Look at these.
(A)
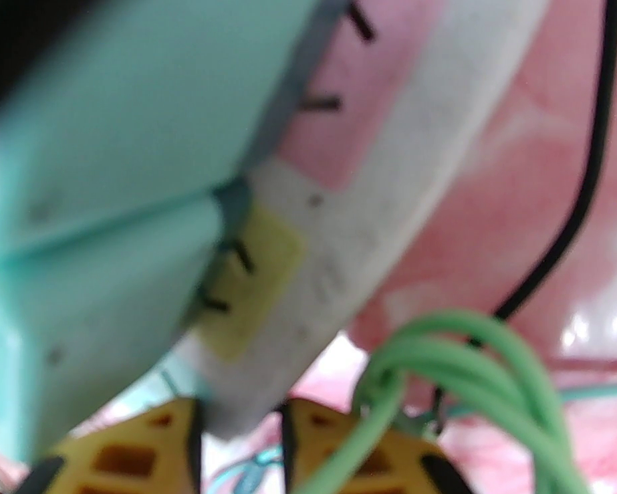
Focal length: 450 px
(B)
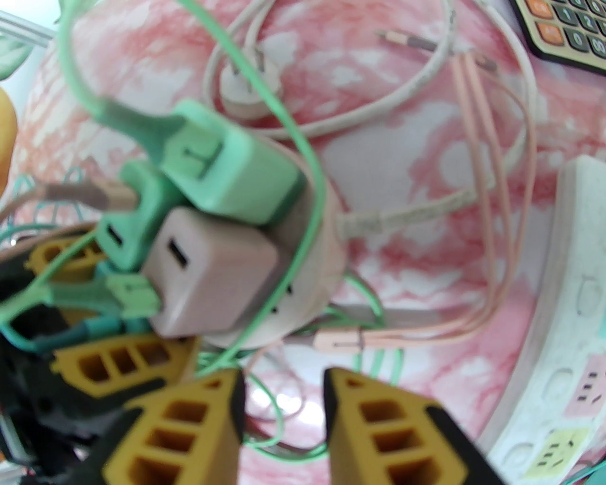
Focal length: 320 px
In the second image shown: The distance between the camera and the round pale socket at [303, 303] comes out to 116 millimeters.
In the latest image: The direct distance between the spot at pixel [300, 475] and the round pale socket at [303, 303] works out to 140 millimeters.
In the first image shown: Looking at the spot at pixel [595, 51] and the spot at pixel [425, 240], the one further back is the spot at pixel [425, 240].
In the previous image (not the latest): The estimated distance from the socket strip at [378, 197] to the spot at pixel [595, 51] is 55 millimeters.
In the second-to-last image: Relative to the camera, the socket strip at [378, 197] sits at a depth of 62 millimeters.
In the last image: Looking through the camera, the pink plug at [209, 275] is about 88 millimeters away.
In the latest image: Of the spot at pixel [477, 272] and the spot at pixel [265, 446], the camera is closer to the spot at pixel [477, 272].
